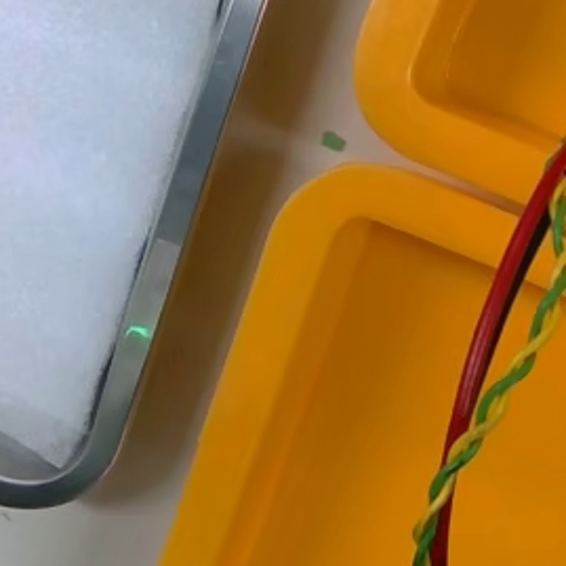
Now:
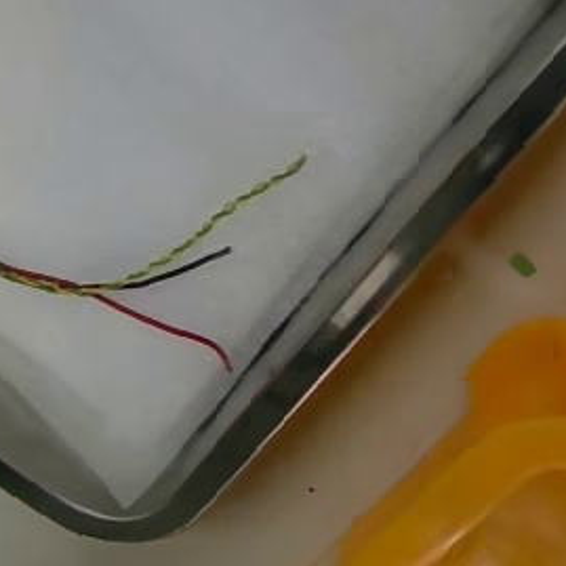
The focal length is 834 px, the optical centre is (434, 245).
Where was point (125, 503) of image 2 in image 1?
[59, 464]
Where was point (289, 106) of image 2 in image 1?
[100, 61]
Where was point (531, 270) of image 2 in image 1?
[341, 144]
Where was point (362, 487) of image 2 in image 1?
hidden
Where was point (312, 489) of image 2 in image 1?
hidden
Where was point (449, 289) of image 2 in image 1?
[282, 182]
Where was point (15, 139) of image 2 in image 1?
out of view
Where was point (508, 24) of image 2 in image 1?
out of view
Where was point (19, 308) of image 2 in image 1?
out of view
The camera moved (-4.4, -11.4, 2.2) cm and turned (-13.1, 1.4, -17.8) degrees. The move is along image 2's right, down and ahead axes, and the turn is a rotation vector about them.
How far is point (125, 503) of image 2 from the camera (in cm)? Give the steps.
Match in image 1: (59, 464)
Lens distortion: small
Corrected for the turn = (59, 464) rotated by (13.1, -1.4, 17.8) degrees = (21, 147)
Parallax in y = 147 − 503 = -356 px
Pixels from centre = 147 − 245 = -98 px
Depth = (focal length × move down − pixels from centre × move ahead) ÷ parallax = (834 × (-11.4) − (-98) × 2.2) ÷ (-356) = (-9507.6 − (-215.6)) ÷ (-356) = -9292 ÷ (-356) = 26.1 cm
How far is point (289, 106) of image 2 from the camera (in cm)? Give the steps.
Match in image 1: (100, 61)
Lens distortion: small
Corrected for the turn = (100, 61) rotated by (13.1, -1.4, 17.8) degrees = (154, -265)
Parallax in y = -265 − 106 = -371 px
Pixels from centre = -265 − 245 = -510 px
Depth = (focal length × move down − pixels from centre × move ahead) ÷ parallax = (834 × (-11.4) − (-510) × 2.2) ÷ (-371) = (-9507.6 − (-1122)) ÷ (-371) = -8385.6 ÷ (-371) = 22.6 cm
